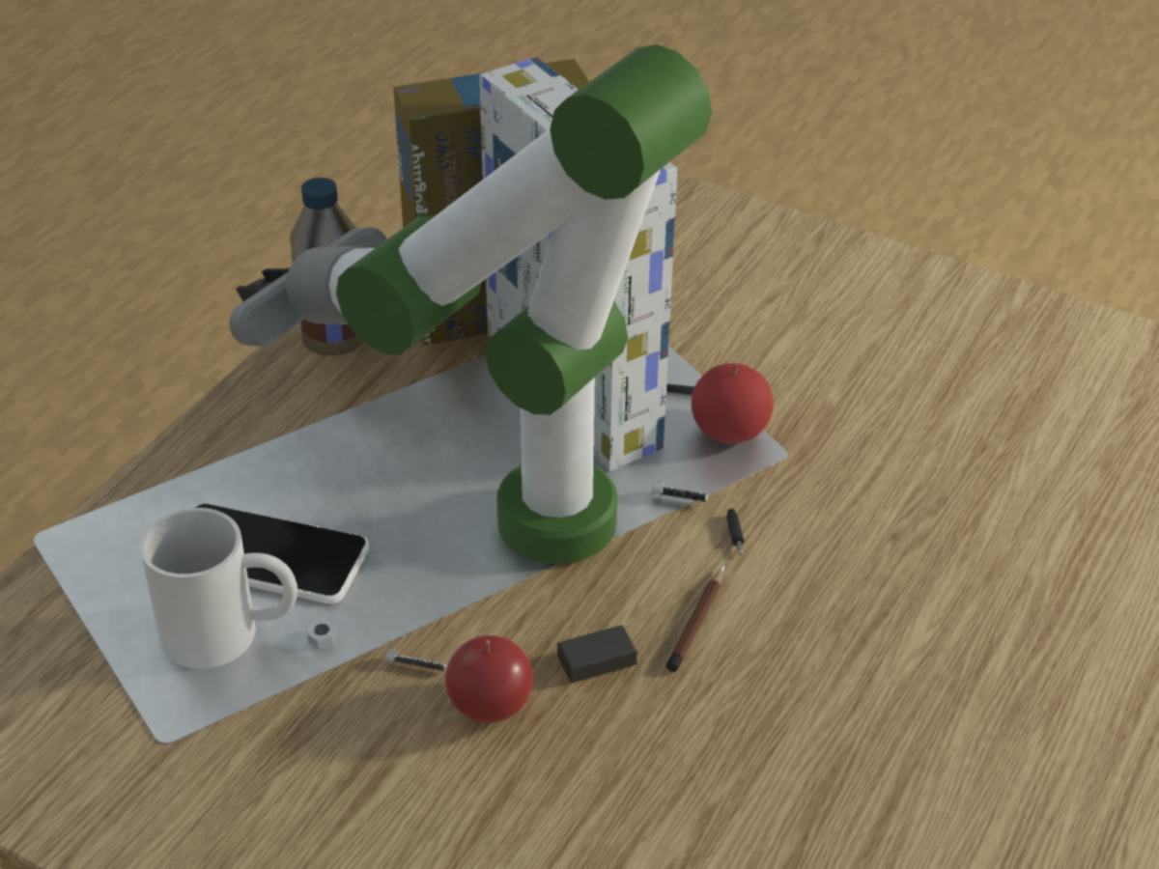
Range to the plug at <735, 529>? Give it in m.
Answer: I'd estimate 1.44m.
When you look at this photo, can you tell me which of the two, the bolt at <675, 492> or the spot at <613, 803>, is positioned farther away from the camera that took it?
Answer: My answer is the bolt at <675, 492>.
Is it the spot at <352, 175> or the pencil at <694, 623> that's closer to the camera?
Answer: The pencil at <694, 623> is closer to the camera.
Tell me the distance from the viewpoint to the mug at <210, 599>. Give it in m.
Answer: Around 1.29m.
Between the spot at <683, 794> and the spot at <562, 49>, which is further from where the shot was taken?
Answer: The spot at <562, 49>, by depth.
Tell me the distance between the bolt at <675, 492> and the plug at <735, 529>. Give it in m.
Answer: About 0.06m apart.
